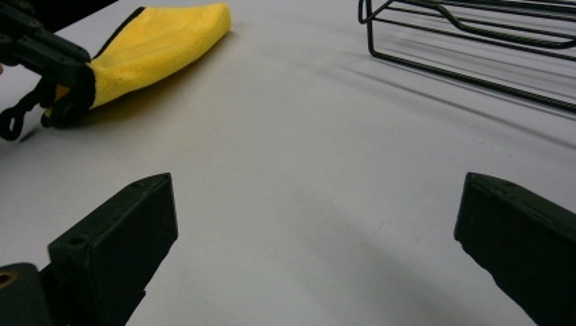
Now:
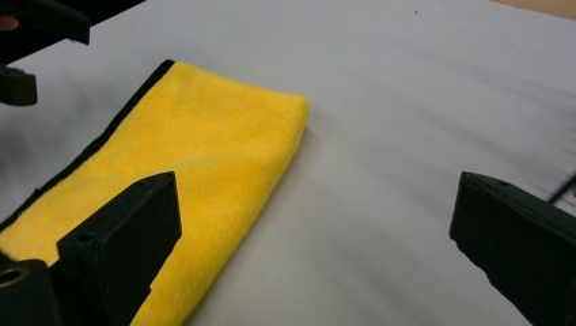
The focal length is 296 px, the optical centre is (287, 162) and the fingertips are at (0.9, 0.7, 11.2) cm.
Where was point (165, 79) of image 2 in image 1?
[139, 17]
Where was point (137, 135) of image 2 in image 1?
[121, 46]
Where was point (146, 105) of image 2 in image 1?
[126, 32]
